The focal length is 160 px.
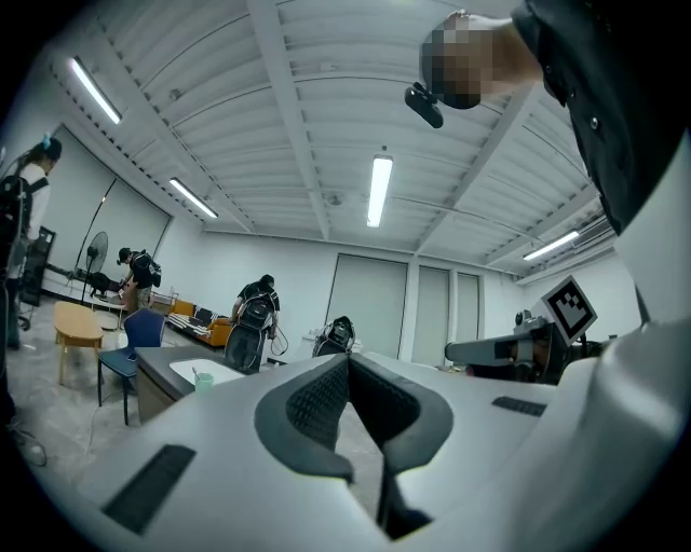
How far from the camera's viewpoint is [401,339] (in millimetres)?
3149

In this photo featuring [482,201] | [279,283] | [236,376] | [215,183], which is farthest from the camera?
[279,283]

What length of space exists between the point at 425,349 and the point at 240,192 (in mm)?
4690

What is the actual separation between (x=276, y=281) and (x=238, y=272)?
106.3 cm

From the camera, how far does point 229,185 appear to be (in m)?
2.27

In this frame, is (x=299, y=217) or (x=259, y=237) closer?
(x=299, y=217)

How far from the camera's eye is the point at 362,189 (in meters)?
2.13

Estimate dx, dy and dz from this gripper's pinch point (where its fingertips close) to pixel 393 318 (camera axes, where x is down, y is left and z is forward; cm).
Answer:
(83.2, -98.9, 317.0)

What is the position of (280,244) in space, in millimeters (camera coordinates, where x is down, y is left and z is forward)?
(-758, 1538, 3650)

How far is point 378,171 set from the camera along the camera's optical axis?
1426mm

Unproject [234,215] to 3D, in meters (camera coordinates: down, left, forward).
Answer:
(-1.274, 2.296, 2.894)

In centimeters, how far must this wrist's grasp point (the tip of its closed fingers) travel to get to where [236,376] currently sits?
95.7

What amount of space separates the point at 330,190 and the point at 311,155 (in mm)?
523

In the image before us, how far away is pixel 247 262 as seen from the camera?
3519 mm

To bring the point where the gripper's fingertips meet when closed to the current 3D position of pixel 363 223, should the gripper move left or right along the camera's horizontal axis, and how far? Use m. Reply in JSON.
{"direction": "right", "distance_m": 0.319}

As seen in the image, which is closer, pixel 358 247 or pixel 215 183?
pixel 215 183

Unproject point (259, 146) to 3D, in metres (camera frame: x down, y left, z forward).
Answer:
(-1.599, 1.051, 1.546)

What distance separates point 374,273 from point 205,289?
4.11 metres

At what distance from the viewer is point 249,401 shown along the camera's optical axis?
0.07 metres

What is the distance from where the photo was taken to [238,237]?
3713 millimetres

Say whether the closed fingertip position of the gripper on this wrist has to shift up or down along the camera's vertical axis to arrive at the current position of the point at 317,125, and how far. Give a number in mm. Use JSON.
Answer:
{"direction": "up", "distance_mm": 1586}

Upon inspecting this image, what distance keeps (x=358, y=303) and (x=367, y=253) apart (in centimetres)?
111.2

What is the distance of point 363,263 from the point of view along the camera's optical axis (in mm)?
3590

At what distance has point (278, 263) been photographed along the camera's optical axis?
352.1 cm

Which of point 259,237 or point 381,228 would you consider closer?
point 381,228

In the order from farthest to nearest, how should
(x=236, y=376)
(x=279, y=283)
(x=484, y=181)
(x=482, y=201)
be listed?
1. (x=279, y=283)
2. (x=482, y=201)
3. (x=484, y=181)
4. (x=236, y=376)

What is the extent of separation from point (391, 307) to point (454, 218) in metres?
2.08
